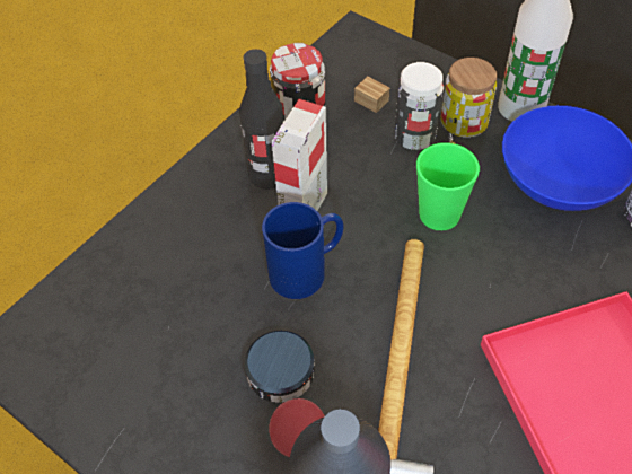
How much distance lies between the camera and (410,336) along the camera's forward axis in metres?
0.97

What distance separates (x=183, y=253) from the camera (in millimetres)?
1083

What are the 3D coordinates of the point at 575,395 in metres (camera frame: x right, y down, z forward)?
(0.318, 0.195, 0.939)

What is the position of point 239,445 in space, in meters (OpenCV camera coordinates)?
(-0.090, 0.247, 0.918)

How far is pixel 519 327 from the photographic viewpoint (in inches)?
38.50

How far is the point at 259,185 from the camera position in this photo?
1.14 meters

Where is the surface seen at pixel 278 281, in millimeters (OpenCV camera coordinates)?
(-50, 59, 1012)

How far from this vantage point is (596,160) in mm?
1146

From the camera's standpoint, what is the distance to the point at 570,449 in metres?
0.90

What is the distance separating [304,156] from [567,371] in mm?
428

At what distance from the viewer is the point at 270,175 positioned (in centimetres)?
112.2

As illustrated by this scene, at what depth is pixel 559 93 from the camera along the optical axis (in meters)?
1.54

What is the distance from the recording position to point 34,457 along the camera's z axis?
1.86 meters
